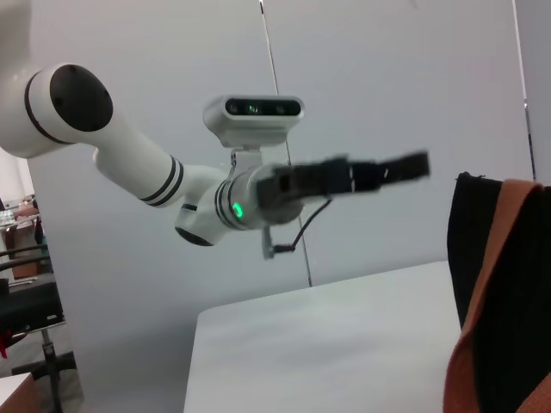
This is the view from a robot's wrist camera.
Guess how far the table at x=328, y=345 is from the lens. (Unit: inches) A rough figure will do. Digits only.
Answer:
23
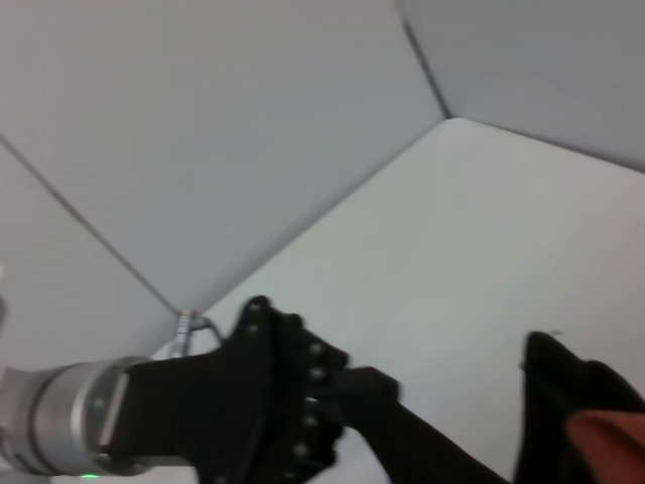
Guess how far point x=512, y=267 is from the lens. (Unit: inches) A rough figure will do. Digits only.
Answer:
20
